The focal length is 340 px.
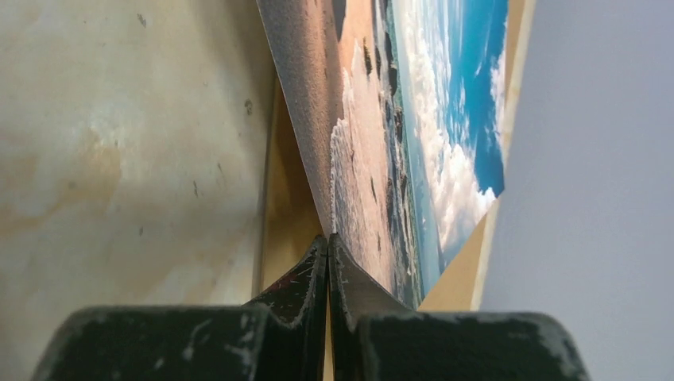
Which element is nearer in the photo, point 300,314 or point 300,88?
point 300,314

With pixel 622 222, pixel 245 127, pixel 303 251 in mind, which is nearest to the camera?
pixel 245 127

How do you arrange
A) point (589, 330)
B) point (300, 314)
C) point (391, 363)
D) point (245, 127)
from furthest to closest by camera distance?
point (589, 330) > point (245, 127) > point (300, 314) > point (391, 363)

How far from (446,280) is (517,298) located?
22.3cm

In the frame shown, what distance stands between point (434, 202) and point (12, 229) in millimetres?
219

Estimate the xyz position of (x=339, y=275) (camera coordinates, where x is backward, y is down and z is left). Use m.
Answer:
(-0.096, 0.023, -0.001)

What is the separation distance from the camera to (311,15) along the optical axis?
142mm

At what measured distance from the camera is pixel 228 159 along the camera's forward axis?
132 mm

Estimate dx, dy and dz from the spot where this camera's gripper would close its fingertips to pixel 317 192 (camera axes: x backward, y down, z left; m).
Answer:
(-0.009, -0.021, 0.005)

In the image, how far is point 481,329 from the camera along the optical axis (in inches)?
1.28

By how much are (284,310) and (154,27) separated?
0.09m

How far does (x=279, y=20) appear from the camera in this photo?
0.428ft

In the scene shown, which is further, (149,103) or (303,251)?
(303,251)

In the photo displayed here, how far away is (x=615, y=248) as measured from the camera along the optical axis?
1.341 ft

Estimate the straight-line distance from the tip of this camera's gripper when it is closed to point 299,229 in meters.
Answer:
0.02

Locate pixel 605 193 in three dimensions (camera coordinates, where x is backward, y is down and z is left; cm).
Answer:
(-41.1, 0.1, -32.5)

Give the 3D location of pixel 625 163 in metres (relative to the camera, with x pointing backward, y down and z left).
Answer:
(-0.397, -0.034, -0.337)

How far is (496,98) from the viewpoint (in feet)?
1.04

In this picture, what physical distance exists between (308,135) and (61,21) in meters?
0.09

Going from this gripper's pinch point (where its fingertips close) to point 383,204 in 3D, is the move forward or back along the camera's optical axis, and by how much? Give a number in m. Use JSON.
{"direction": "forward", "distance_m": 0.058}

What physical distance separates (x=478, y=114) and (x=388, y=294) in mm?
250

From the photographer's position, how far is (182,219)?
0.12m

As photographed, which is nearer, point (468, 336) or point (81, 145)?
point (468, 336)

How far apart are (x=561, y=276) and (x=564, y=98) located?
0.754 feet

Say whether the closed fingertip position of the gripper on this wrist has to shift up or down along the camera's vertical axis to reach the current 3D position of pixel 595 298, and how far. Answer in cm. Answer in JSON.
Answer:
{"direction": "down", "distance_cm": 11.3}

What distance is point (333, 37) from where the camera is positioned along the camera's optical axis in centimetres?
15.8

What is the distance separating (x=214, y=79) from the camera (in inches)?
4.80
